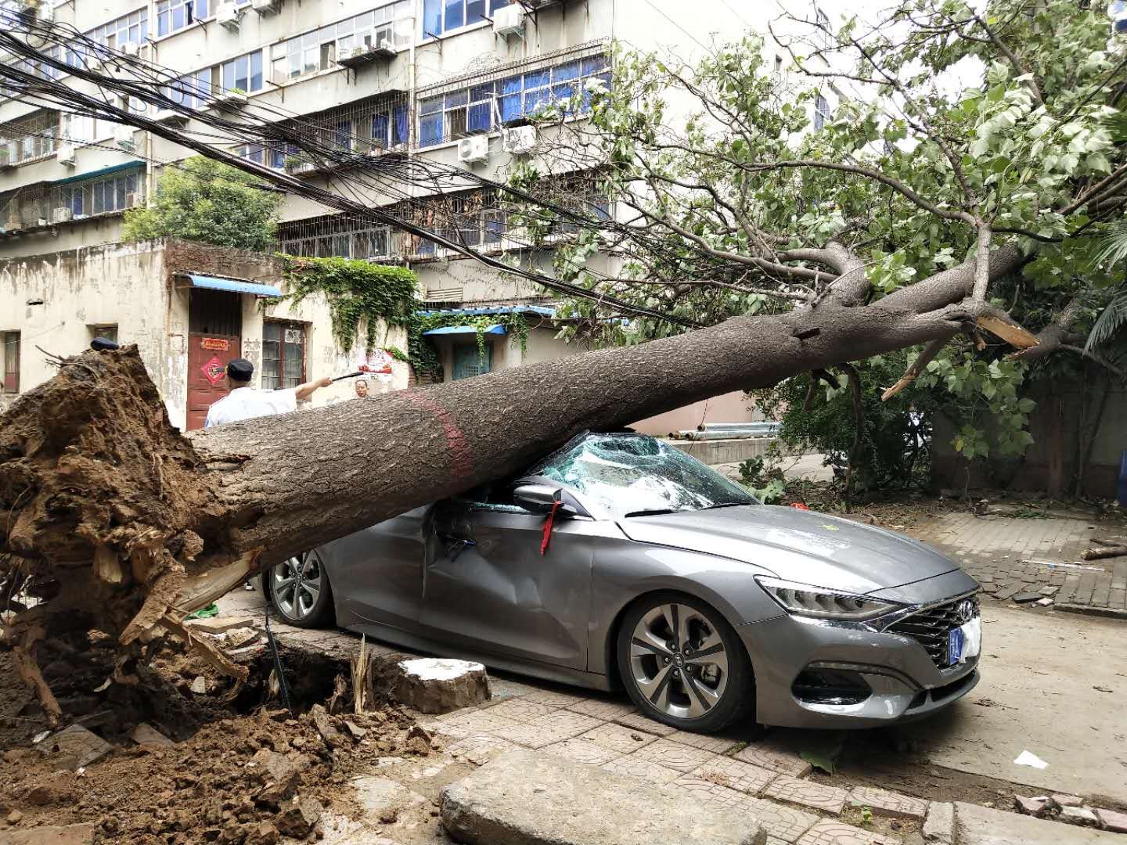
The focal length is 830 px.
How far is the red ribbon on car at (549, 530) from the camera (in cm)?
463.7
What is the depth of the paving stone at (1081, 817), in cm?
341.6
